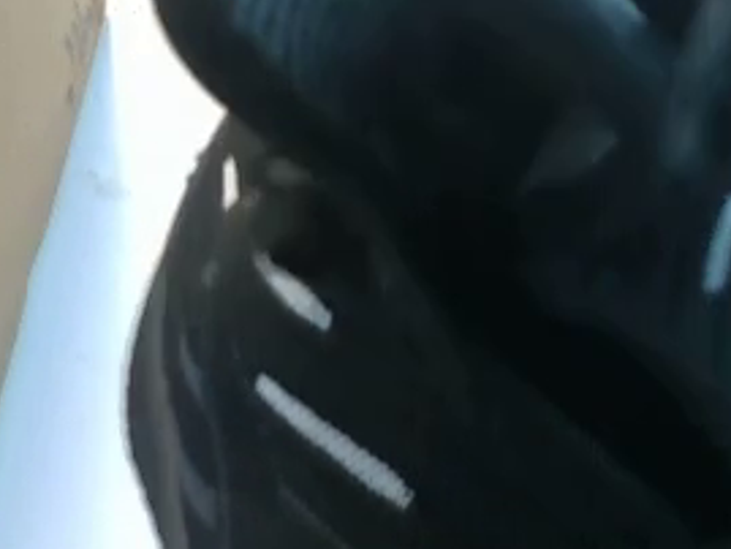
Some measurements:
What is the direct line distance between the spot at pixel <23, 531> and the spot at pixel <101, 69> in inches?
6.4 in

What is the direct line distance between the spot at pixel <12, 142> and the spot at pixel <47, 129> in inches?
1.2 in

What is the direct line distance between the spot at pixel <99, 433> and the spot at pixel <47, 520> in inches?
1.2 in

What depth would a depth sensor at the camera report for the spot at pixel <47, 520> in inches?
18.4 in

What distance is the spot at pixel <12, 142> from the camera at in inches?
18.8 in

